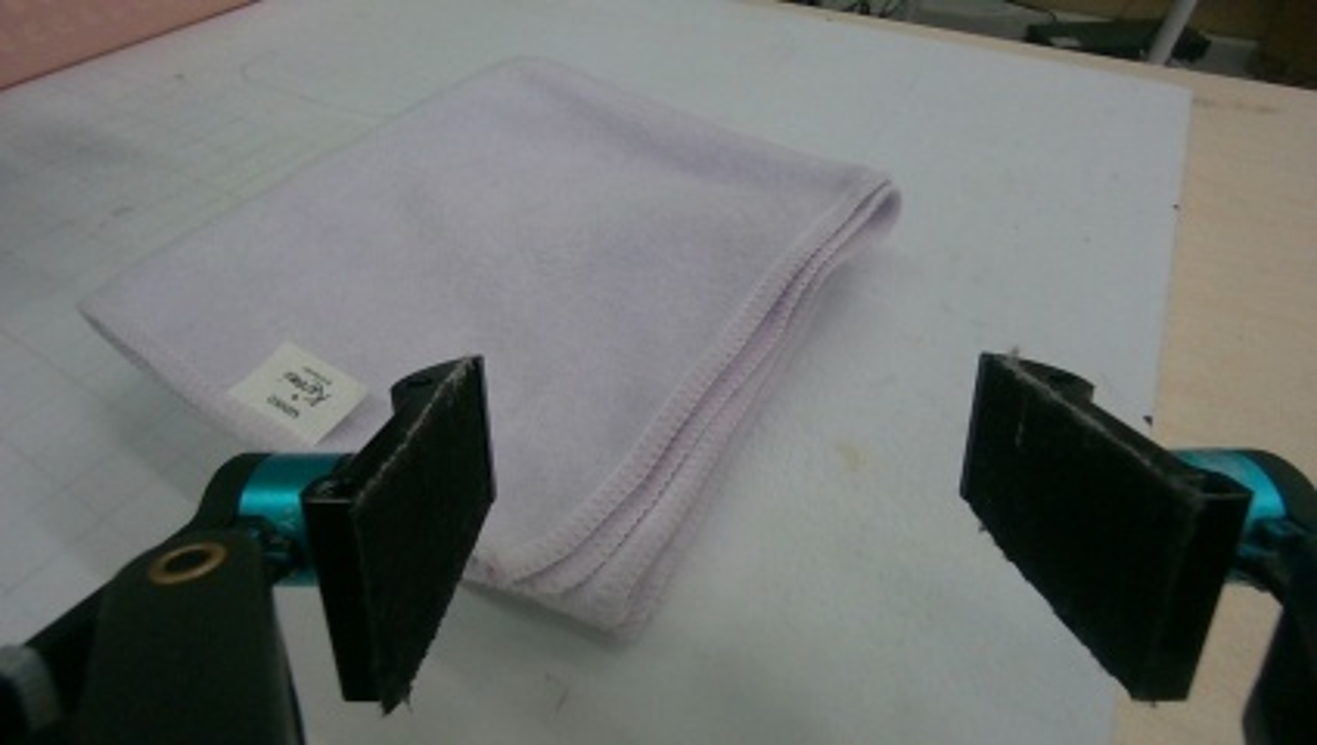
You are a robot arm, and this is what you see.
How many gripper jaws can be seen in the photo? There are two gripper jaws in view.
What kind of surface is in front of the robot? A pale wooden table with a white covering
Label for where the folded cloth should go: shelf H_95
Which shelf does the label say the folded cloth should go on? The folded cloth should go on shelf H_95.
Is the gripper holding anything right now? No, the gripper is open and isn't holding anything.
